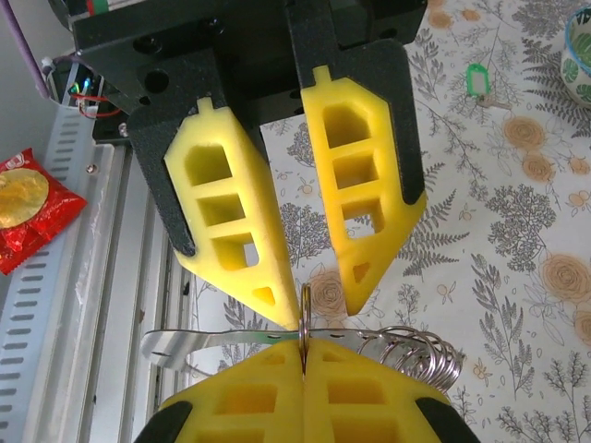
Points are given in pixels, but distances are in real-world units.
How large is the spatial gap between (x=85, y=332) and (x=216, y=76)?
0.276 m

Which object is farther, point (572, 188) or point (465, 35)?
point (465, 35)

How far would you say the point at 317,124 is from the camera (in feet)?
0.289

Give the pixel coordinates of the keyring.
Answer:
(304,318)

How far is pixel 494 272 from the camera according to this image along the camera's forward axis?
0.972 ft

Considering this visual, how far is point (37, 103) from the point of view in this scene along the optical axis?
1.266 feet

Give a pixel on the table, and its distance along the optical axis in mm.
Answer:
(517,231), 311 mm

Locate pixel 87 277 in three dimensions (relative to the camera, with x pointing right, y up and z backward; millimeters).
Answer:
(-179, -48, -303)

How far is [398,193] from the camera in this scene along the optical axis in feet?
0.303

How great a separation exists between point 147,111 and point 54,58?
1.389 ft

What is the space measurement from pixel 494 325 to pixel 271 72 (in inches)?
10.41

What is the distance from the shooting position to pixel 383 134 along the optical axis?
8.9cm

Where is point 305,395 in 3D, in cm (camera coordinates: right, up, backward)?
(0.1, -3.1, -6.5)

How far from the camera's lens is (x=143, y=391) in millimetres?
266

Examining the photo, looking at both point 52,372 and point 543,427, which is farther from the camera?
point 52,372

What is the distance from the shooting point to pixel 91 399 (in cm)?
26.5

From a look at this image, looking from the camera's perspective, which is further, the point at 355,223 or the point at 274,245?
the point at 355,223

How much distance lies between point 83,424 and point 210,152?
0.879ft

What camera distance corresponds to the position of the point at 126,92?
102 millimetres
